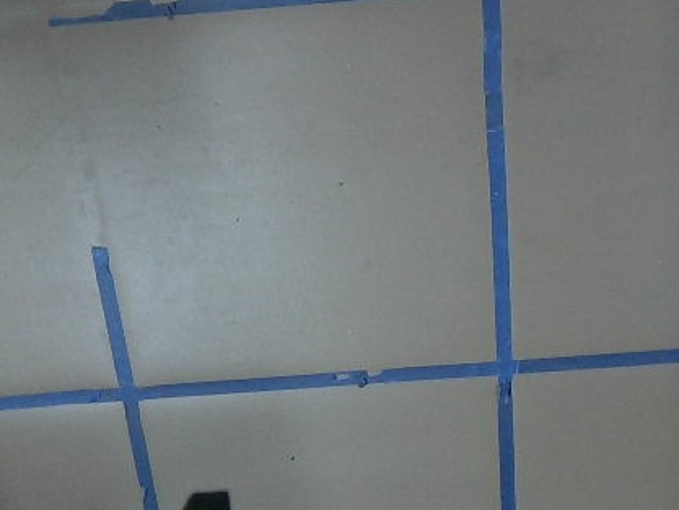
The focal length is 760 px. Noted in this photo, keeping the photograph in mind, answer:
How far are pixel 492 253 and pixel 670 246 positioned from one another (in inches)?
4.26

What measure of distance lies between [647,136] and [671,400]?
176mm

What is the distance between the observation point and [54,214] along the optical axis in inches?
18.47

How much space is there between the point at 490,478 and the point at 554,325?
4.64 inches

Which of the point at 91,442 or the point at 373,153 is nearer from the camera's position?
the point at 373,153

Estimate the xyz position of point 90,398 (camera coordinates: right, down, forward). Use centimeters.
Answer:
(-16.1, 9.3, 51.0)

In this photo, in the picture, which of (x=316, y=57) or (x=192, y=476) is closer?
(x=316, y=57)

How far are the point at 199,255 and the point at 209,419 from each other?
0.376 feet

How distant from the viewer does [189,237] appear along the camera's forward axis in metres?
0.468

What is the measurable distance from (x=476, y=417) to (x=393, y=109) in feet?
0.684

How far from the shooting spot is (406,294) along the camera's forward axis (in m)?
0.470

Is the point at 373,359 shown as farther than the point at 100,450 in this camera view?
No

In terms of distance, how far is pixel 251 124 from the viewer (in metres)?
0.443

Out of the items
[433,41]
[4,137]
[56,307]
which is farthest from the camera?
[56,307]

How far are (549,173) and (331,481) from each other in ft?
0.827

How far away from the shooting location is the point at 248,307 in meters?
0.481

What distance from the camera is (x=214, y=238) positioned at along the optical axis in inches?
18.42

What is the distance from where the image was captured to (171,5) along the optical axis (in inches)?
16.73

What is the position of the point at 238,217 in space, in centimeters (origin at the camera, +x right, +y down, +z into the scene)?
(-6.1, -2.3, 46.2)

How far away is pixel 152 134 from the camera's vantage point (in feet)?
1.474

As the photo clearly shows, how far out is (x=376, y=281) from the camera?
46.9 centimetres

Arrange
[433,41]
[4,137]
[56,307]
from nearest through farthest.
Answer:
[433,41] < [4,137] < [56,307]

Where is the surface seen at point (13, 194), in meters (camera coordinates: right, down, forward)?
(-0.194, -0.036, 0.467)
